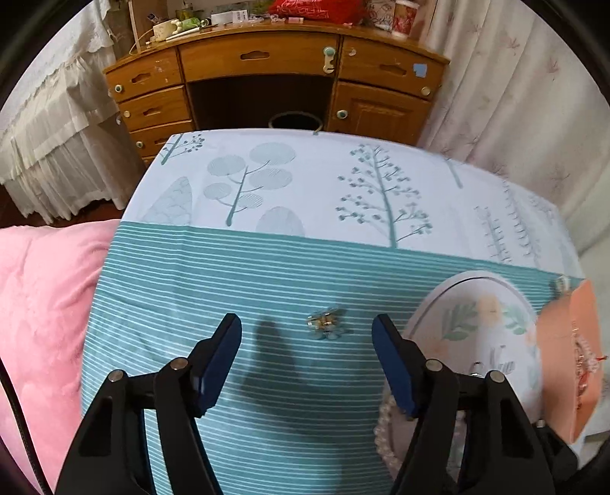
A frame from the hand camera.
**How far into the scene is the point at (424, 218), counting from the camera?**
Approx. 18.5 centimetres.

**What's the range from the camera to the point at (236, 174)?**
Approx. 19.5 centimetres.

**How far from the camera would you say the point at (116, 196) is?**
Approx. 82.7 centimetres.

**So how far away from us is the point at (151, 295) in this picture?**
Approx. 14.3 centimetres.

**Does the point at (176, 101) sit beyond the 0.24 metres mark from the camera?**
Yes.

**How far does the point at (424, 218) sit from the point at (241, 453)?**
Approx. 22.6 centimetres.

